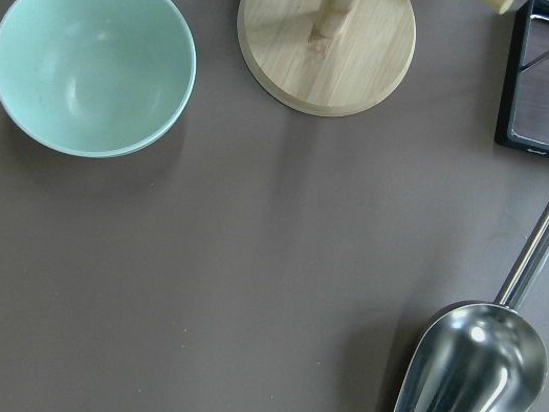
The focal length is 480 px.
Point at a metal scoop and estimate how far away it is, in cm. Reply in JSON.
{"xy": [477, 371], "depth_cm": 36.5}
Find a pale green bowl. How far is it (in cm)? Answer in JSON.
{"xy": [94, 57], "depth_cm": 37.3}
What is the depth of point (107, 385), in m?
0.357
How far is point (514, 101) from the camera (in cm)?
40.4
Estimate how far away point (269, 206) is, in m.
0.387
